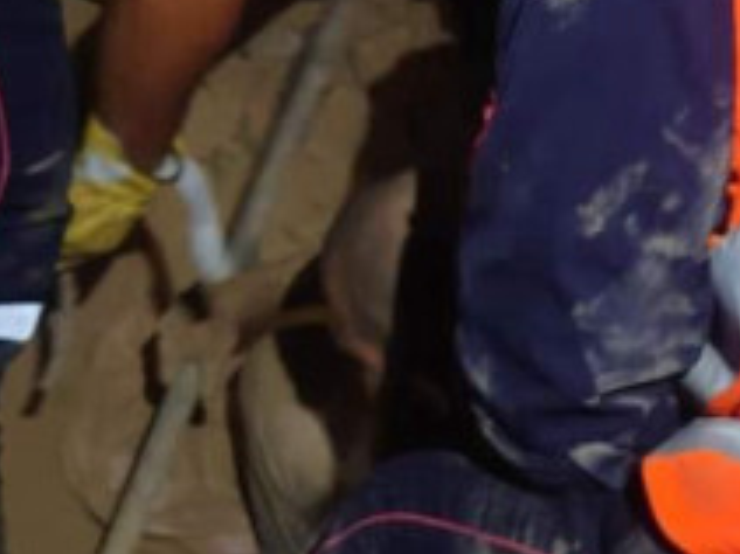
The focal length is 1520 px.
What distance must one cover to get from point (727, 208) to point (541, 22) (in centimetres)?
24

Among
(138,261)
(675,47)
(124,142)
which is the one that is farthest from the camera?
(138,261)

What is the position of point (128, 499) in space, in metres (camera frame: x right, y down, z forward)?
(-0.39, 0.37, 2.60)

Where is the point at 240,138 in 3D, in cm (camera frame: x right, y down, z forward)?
(-25, -28, 313)

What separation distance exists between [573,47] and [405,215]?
96 centimetres

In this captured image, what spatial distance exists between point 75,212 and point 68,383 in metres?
0.57

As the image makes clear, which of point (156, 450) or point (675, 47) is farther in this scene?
point (156, 450)

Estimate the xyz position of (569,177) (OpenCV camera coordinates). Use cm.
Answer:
(18, -9, 136)

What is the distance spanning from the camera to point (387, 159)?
3.05 metres

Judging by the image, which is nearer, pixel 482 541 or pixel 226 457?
pixel 482 541

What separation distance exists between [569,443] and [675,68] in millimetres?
408

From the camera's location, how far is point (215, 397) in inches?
110

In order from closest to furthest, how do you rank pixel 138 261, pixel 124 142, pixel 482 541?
pixel 482 541 < pixel 124 142 < pixel 138 261

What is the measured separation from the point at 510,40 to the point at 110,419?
1.59 metres

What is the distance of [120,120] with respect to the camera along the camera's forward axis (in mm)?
2382

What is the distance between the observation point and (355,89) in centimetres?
315

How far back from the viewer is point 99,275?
2.91 meters

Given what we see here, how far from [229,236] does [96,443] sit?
45 centimetres

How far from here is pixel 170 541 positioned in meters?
2.79

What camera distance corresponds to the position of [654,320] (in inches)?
55.4

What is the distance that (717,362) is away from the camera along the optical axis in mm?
1510

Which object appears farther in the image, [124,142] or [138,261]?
[138,261]

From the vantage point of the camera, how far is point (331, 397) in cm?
249
